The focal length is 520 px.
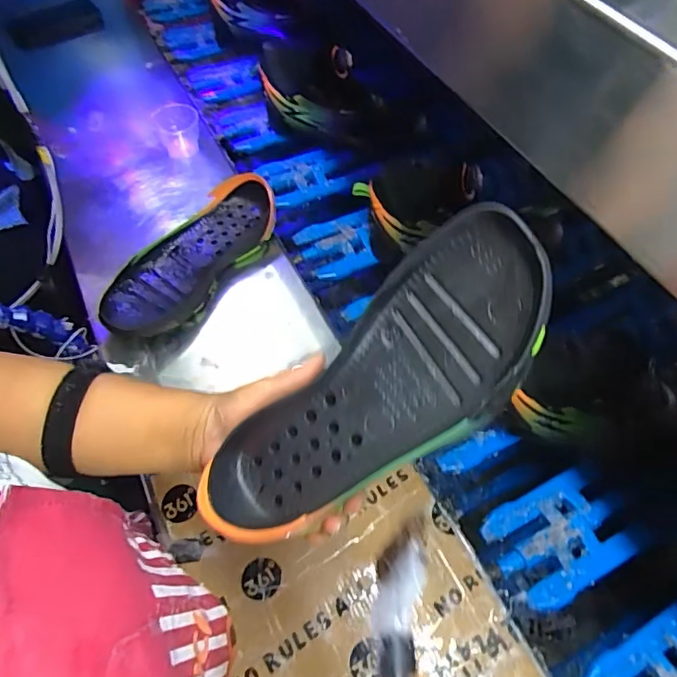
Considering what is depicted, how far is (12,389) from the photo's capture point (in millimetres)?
366

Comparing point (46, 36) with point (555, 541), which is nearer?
point (555, 541)

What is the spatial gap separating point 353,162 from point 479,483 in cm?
50.2

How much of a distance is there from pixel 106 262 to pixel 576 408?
1.916 feet

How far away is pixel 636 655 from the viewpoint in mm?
446

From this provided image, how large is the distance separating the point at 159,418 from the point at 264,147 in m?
0.557

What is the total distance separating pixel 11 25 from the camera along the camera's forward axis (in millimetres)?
894

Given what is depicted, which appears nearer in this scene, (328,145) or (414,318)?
(414,318)

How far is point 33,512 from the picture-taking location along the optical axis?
0.235m

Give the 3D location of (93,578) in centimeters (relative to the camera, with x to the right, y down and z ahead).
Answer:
(-11.4, 11.2, 24.4)

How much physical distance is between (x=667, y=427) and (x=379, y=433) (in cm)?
36.3

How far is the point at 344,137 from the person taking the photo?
2.556 feet

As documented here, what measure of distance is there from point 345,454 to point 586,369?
0.849ft

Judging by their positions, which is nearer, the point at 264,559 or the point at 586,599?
the point at 264,559

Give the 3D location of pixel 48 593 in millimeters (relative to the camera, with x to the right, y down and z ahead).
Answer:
(-122, 107, 221)

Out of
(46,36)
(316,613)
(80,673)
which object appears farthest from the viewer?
(46,36)

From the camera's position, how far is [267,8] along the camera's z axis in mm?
904

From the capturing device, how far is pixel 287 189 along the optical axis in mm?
759

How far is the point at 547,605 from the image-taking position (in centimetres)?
46.8

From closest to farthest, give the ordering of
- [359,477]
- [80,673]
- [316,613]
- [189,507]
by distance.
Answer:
[80,673] → [359,477] → [316,613] → [189,507]

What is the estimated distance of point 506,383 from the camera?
28.2 cm

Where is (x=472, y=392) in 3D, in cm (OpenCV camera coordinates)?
(7.8, 3.1, 30.4)

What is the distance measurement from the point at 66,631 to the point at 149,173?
0.654 metres
